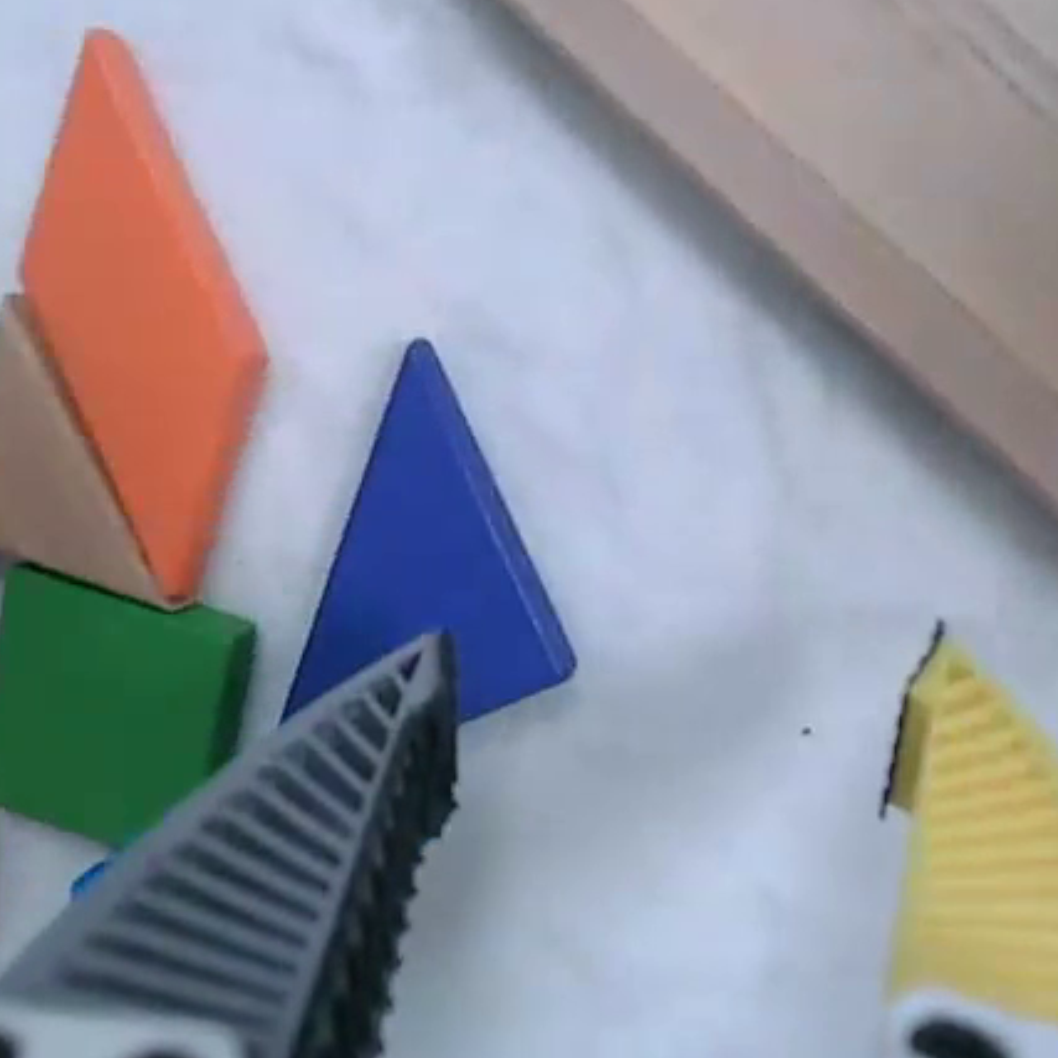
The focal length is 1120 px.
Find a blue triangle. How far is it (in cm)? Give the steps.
Position in the image: (432, 548)
Endpoints: (346, 527), (549, 597)
Size in the image = √((549 - 346)² + (597 - 527)²) = 215 px
Actual size ≈ 2.8 cm
Distance = focal length · actual size / size in the image = 1120 · 2.8 / 215 = 14.6 cm
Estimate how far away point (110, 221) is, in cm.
14.7
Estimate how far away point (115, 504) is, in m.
0.151
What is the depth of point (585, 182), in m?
0.143
